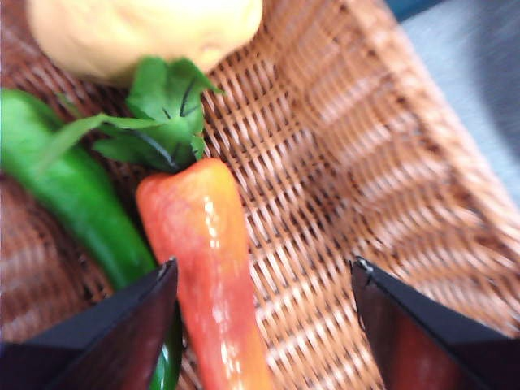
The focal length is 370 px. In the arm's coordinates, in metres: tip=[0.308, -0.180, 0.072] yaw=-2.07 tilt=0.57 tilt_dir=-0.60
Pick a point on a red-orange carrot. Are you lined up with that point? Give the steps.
Red-orange carrot: at (204, 269)
Where the gripper would land: (260, 270)
Offset right in the image ≈ -0.023 m
Offset up in the image ≈ 0.001 m
Image right, in the arm's axes = (cos(yaw), sin(yaw)) = (cos(-2.07), sin(-2.07)) = (-0.479, -0.878)
Image up, in the arm's axes = (-sin(yaw), cos(yaw)) = (0.878, -0.479)
Move = offset right · image right + offset up · image up = -0.023 · (-0.479, -0.878) + 0.001 · (0.878, -0.479) = (0.012, 0.020) m
Target = tip + move = (0.308, -0.180) + (0.012, 0.020) = (0.320, -0.160) m
Length of the move = √(0.012² + 0.020²) = 0.023 m
Lined up (within 0.02 m)? 0.023 ≥ 0.02, so no
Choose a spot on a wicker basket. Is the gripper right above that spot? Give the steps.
Wicker basket: at (340, 162)
Where the gripper would land: (260, 270)
Offset right in the image ≈ 0.041 m
Offset up in the image ≈ 0.054 m
Image right, in the arm's axes = (cos(yaw), sin(yaw)) = (cos(-2.07), sin(-2.07)) = (-0.479, -0.878)
Image up, in the arm's axes = (-sin(yaw), cos(yaw)) = (0.878, -0.479)
Move = offset right · image right + offset up · image up = 0.041 · (-0.479, -0.878) + 0.054 · (0.878, -0.479) = (0.028, -0.062) m
Target = tip + move = (0.308, -0.180) + (0.028, -0.062) = (0.336, -0.242) m
Length of the move = √(0.028² + (-0.062)²) = 0.068 m
Lined up (within 0.02 m)? 0.068 ≥ 0.02, so no
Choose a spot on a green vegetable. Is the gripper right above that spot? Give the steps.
Green vegetable: at (72, 195)
Where the gripper would land: (260, 270)
Offset right in the image ≈ -0.077 m
Offset up in the image ≈ 0.031 m
Image right, in the arm's axes = (cos(yaw), sin(yaw)) = (cos(-2.07), sin(-2.07)) = (-0.479, -0.878)
Image up, in the arm's axes = (-sin(yaw), cos(yaw)) = (0.878, -0.479)
Move = offset right · image right + offset up · image up = -0.077 · (-0.479, -0.878) + 0.031 · (0.878, -0.479) = (0.064, 0.053) m
Target = tip + move = (0.308, -0.180) + (0.064, 0.053) = (0.372, -0.127) m
Length of the move = √(0.064² + 0.053²) = 0.083 m
Lined up (within 0.02 m)? 0.083 ≥ 0.02, so no
